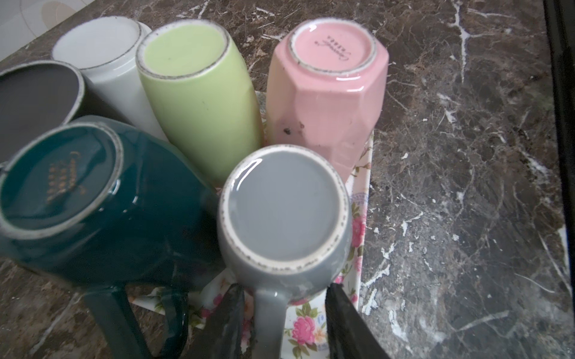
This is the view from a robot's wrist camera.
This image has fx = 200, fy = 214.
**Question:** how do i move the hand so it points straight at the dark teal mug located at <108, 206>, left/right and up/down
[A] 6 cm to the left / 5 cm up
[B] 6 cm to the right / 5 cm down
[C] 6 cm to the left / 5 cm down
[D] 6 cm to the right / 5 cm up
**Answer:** [A] 6 cm to the left / 5 cm up

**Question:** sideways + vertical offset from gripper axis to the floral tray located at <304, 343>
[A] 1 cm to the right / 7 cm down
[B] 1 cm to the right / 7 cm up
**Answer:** [A] 1 cm to the right / 7 cm down

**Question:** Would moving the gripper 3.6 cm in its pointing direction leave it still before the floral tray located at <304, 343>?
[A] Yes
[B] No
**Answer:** [B] No

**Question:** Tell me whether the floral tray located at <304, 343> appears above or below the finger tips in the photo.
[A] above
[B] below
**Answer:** [B] below

